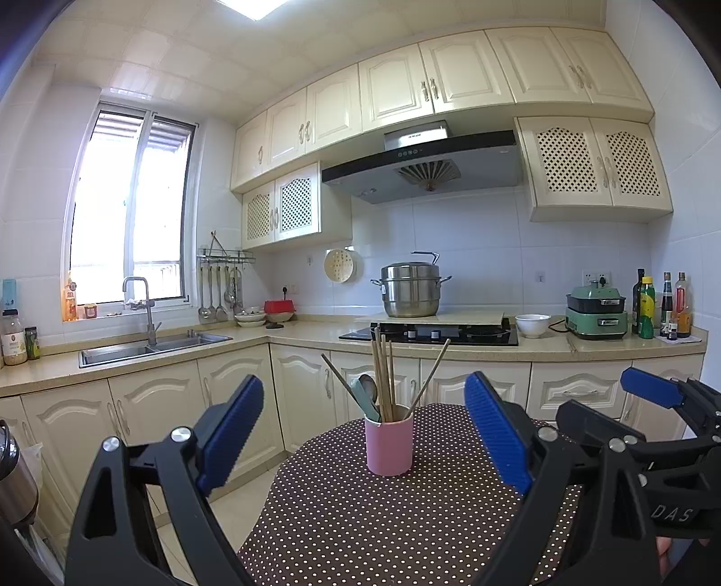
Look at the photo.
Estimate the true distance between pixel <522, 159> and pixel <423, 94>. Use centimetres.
49.1

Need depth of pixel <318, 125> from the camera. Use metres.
1.169

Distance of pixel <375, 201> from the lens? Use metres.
1.380

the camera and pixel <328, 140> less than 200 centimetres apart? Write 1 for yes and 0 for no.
1

